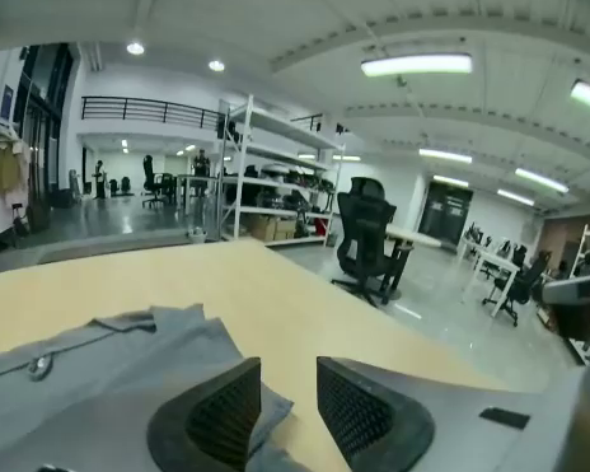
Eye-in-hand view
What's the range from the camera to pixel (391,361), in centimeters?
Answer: Around 21.7 centimeters.
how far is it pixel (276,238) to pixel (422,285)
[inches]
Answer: Around 94.3 inches.
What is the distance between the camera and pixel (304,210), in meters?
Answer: Around 3.091 meters.
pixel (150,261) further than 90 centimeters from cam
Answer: No.
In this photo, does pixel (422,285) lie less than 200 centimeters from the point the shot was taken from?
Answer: No.
